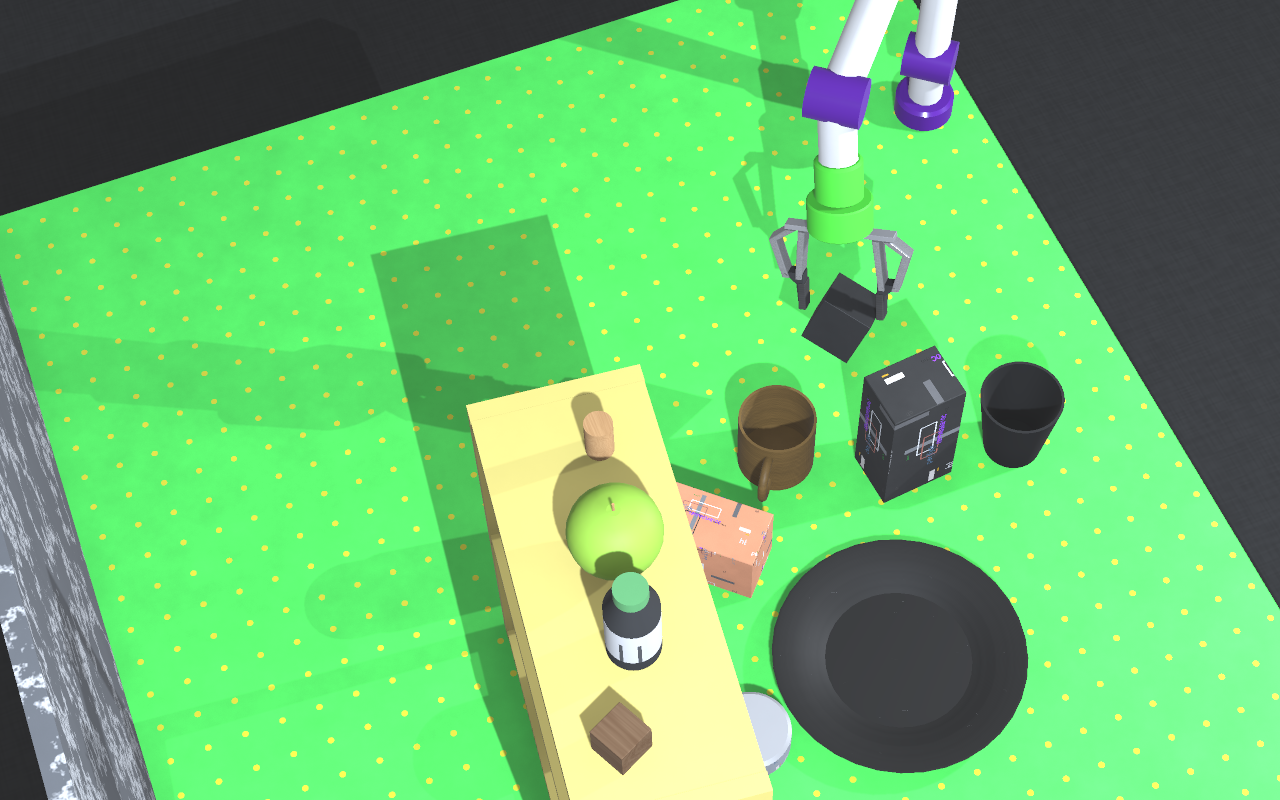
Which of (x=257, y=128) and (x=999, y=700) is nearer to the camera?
(x=999, y=700)

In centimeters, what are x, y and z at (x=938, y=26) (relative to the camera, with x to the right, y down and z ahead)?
(34.6, -43.3, 260.2)

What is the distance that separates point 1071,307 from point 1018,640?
44.1 cm

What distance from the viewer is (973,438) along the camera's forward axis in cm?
251.0

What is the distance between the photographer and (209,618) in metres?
2.417

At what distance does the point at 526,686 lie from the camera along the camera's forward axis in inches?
92.47

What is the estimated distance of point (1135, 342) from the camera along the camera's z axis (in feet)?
10.900

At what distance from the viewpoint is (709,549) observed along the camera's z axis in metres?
2.357

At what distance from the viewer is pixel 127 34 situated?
3.674 metres

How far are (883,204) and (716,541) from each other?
0.539 metres

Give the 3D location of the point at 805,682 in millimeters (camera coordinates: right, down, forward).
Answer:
(173, 296, 2350)

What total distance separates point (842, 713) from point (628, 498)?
56.4 centimetres

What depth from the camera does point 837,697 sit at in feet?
7.703

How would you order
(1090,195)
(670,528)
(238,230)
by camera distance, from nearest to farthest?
1. (670,528)
2. (238,230)
3. (1090,195)

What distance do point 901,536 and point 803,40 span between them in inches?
27.73

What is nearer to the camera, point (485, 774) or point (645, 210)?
point (485, 774)

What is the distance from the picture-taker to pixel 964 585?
240.2 cm
